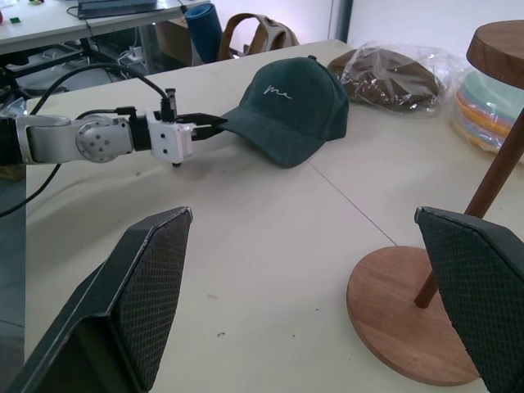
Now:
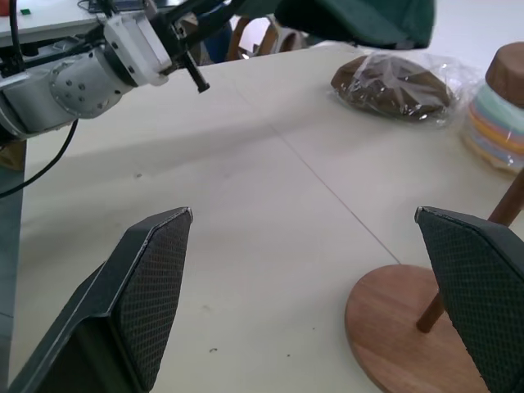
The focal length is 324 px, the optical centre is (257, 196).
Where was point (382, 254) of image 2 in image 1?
[380, 238]
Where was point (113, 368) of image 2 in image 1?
on the gripper
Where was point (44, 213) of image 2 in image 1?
[47, 213]
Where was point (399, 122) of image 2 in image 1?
[391, 112]
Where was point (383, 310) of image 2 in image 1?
[383, 289]
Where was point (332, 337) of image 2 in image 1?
[334, 317]
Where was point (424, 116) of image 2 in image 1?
[414, 106]
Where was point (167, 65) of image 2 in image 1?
moved
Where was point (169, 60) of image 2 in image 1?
moved
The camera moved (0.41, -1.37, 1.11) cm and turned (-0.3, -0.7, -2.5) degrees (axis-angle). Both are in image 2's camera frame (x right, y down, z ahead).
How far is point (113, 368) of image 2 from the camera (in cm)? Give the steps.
Same point in image 1: it moves with the camera, so can't triangulate
Depth by eye: about 6.1 cm
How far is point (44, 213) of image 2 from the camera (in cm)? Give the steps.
Same point in image 1: (47, 213)
Lens distortion: small
Corrected for the turn = (47, 213) rotated by (0.3, 0.7, 2.5) degrees = (52, 202)
Shift in y = 202 - 213 = -11 px
Pixels from centre = 202 - 196 = 6 px
Depth = (focal length * move down - pixels from centre * move ahead) / shift = (324 * (-1.37) - 6 * 1.11) / (-11) = (-443.88 - 6.66) / (-11) = -450.54 / (-11) = 41.0 cm
